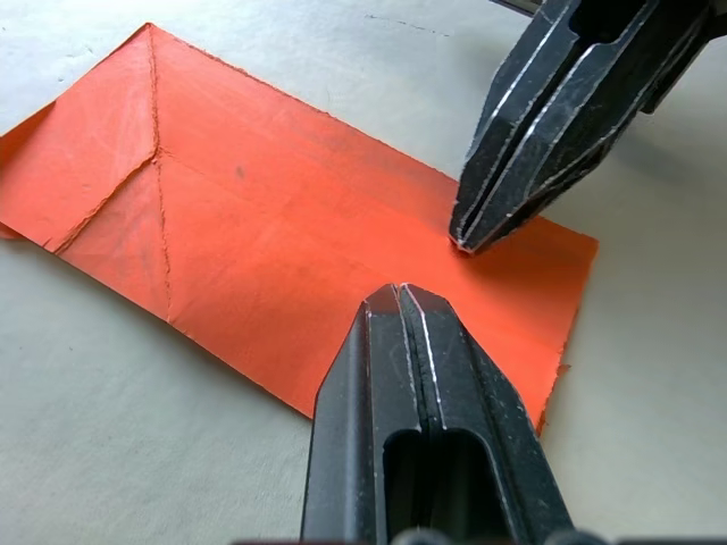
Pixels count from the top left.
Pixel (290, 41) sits 14 cm from the camera.
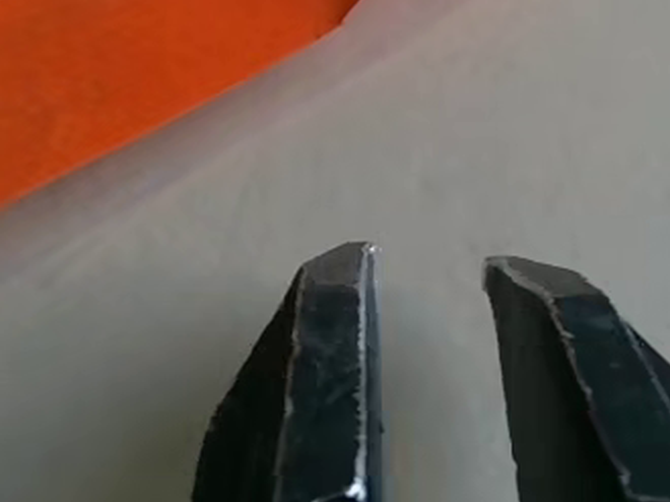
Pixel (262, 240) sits 13 cm from the camera.
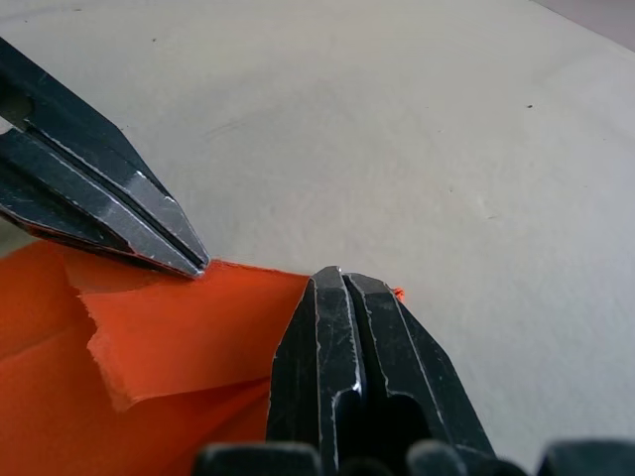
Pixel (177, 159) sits 14 cm from the camera.
